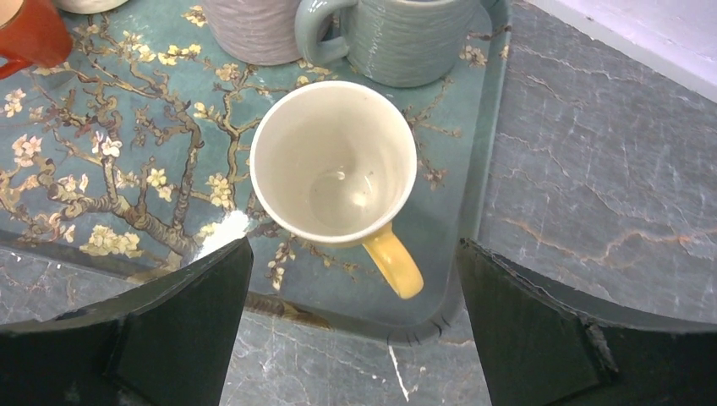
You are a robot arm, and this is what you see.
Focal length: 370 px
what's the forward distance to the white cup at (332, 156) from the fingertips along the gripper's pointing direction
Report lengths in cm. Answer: The white cup at (332, 156) is 10.1 cm ahead.
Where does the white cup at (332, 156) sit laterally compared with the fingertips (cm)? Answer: 1.5 cm left or so.
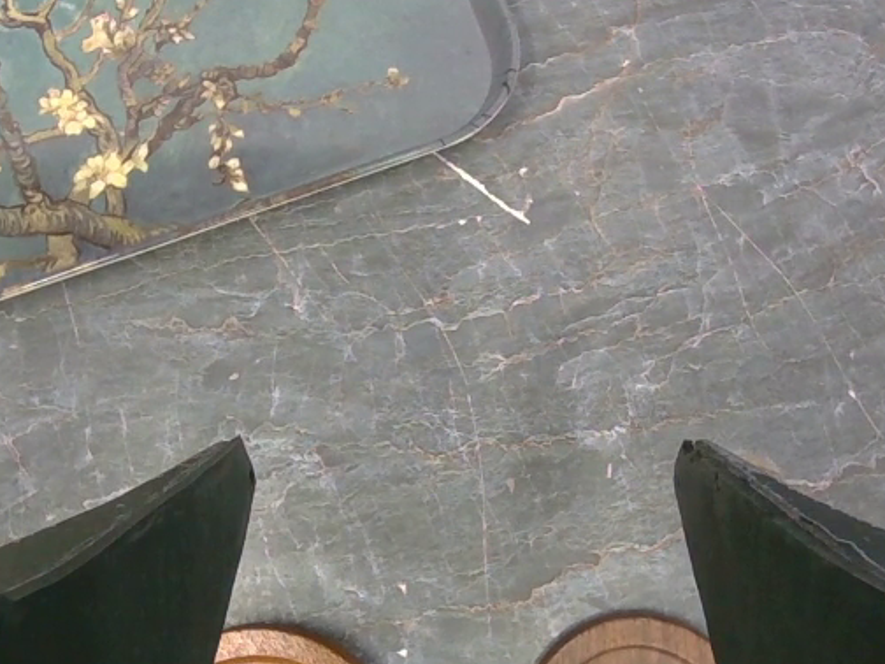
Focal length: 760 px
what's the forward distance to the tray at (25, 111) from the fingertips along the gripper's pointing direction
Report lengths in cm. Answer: The tray at (25, 111) is 21.1 cm ahead.
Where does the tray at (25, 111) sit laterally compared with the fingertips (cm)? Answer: 19.0 cm left or so.
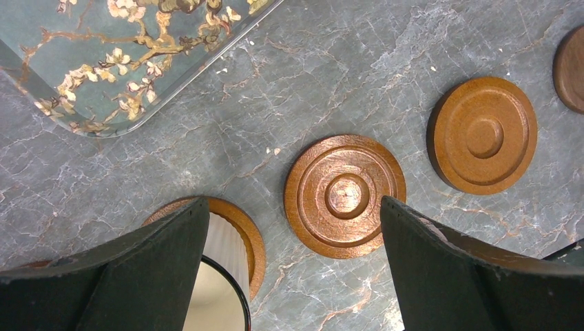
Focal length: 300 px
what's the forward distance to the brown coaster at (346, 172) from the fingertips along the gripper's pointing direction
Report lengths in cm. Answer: The brown coaster at (346, 172) is 7.9 cm ahead.
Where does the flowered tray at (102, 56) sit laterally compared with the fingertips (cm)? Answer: 14.5 cm left or so.
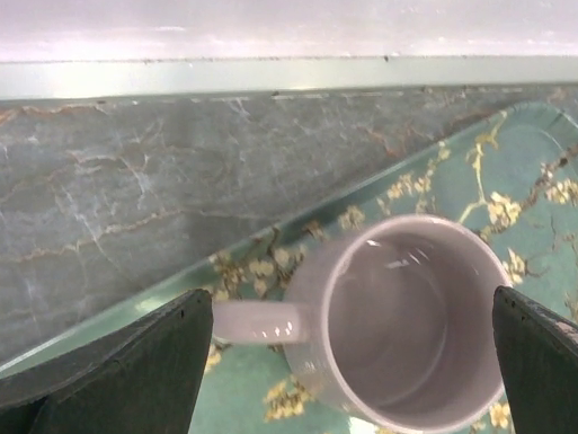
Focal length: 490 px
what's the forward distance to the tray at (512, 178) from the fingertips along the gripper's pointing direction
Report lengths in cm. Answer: The tray at (512, 178) is 15.6 cm ahead.
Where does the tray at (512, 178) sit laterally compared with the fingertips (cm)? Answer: 10.8 cm right or so.
